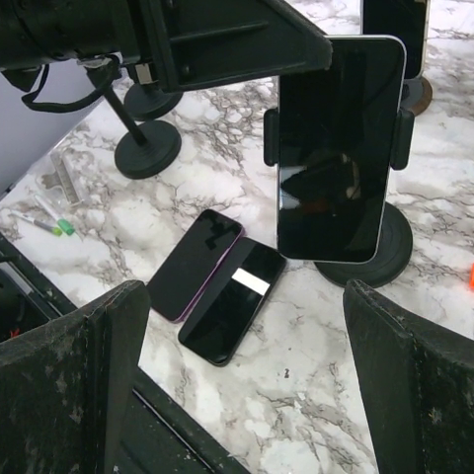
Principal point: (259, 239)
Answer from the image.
<question>State the position of the dark phone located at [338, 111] relative to the fingertips of the gripper as x, y, z values in millimeters, with the camera axes being x right, y down, z forward.</question>
<answer>(55, -98, 88)</answer>
